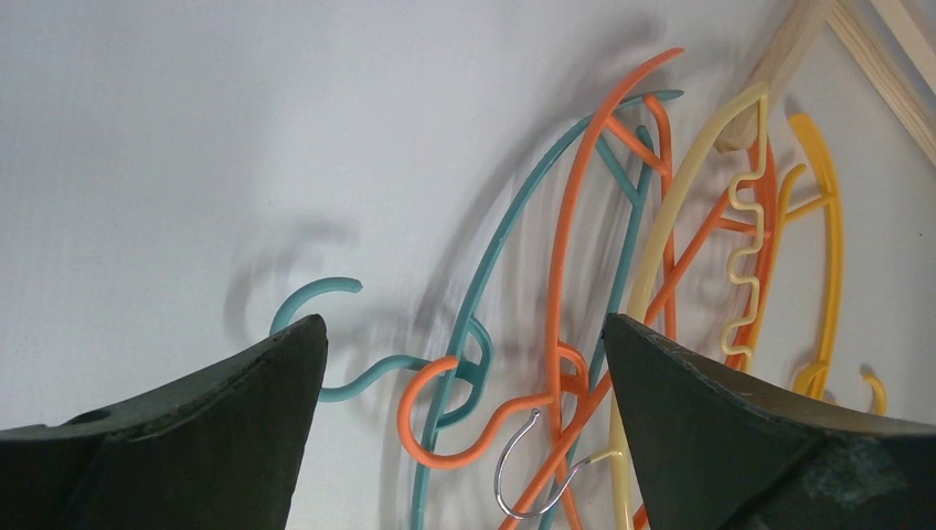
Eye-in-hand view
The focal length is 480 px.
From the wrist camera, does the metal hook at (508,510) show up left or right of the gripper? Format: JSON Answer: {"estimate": "right"}
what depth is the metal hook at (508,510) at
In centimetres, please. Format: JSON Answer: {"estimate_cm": 26.8}
